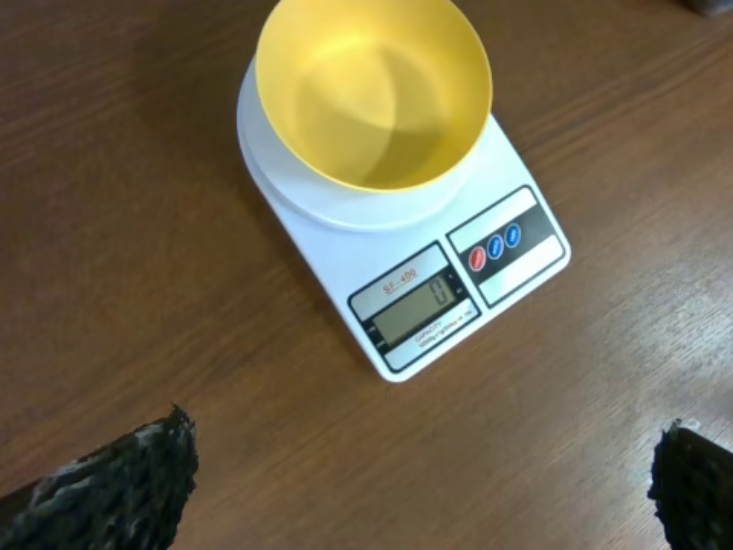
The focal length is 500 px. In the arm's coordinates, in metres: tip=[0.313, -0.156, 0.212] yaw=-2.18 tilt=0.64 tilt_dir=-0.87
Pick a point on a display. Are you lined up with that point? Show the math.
Display: at (429, 298)
Where the gripper would land if it went straight down: (363, 382)
Error right in the image: about 0.038 m
Error up in the image: about 0.052 m
Image right, in the arm's axes = (cos(yaw), sin(yaw)) = (cos(-2.18), sin(-2.18)) = (-0.572, -0.820)
Image up, in the arm's axes = (-sin(yaw), cos(yaw)) = (0.820, -0.572)
Move = error right * image right + error up * image up = 0.038 * (-0.572, -0.820) + 0.052 * (0.820, -0.572) = (0.021, -0.061) m
Target = tip + move = (0.313, -0.156) + (0.021, -0.061) = (0.334, -0.217) m
Distance to move = sqrt(0.021^2 + (-0.061)^2) = 0.065 m
Lined up (within 0.02 m)? 0.065 >= 0.02, so no
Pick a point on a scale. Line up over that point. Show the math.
Scale: at (426, 257)
Where the gripper would land if it went straight down: (363, 382)
Error right in the image: about 0.035 m
Error up in the image: about 0.077 m
Image right, in the arm's axes = (cos(yaw), sin(yaw)) = (cos(-2.18), sin(-2.18)) = (-0.572, -0.820)
Image up, in the arm's axes = (-sin(yaw), cos(yaw)) = (0.820, -0.572)
Move = error right * image right + error up * image up = 0.035 * (-0.572, -0.820) + 0.077 * (0.820, -0.572) = (0.043, -0.073) m
Target = tip + move = (0.313, -0.156) + (0.043, -0.073) = (0.356, -0.229) m
Distance to move = sqrt(0.043^2 + (-0.073)^2) = 0.085 m
Already lined up (within 0.02 m)? 0.085 >= 0.02, so no
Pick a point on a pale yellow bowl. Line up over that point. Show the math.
Pale yellow bowl: at (376, 84)
Where the gripper would land if it went straight down: (363, 382)
Error right in the image: about 0.000 m
Error up in the image: about 0.175 m
Image right, in the arm's axes = (cos(yaw), sin(yaw)) = (cos(-2.18), sin(-2.18)) = (-0.572, -0.820)
Image up, in the arm's axes = (-sin(yaw), cos(yaw)) = (0.820, -0.572)
Move = error right * image right + error up * image up = 0.000 * (-0.572, -0.820) + 0.175 * (0.820, -0.572) = (0.143, -0.100) m
Target = tip + move = (0.313, -0.156) + (0.143, -0.100) = (0.456, -0.256) m
Distance to move = sqrt(0.143^2 + (-0.100)^2) = 0.174 m
Already lined up (within 0.02 m)? 0.174 >= 0.02, so no
